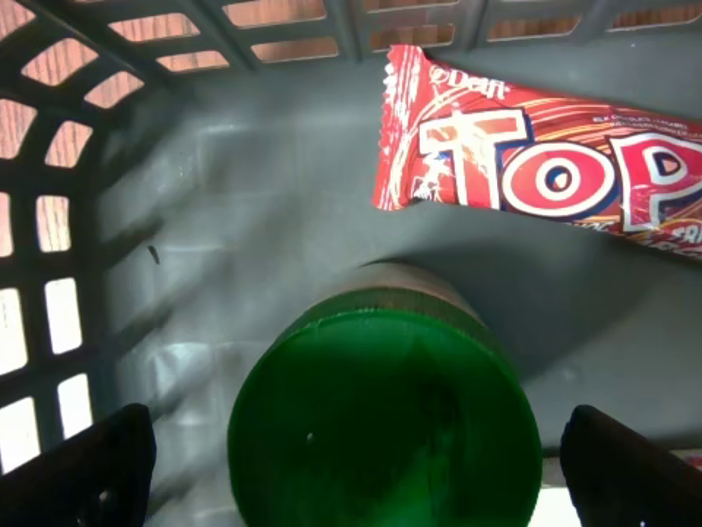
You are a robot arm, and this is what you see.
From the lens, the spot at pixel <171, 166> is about 181 mm away.
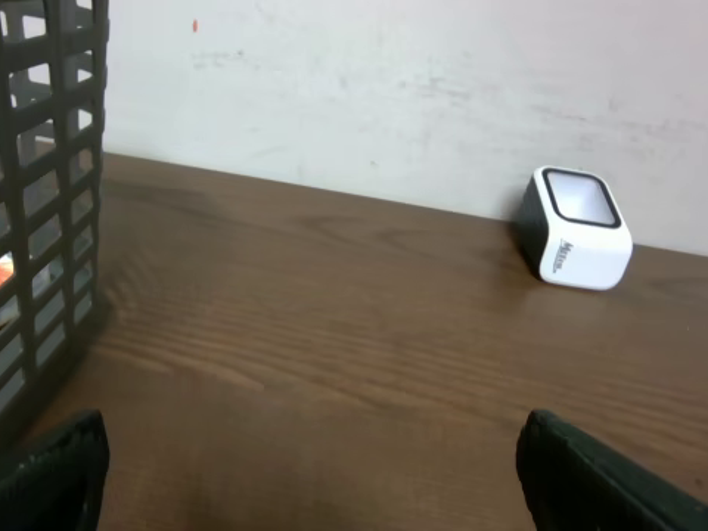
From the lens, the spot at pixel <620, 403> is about 369 mm away.
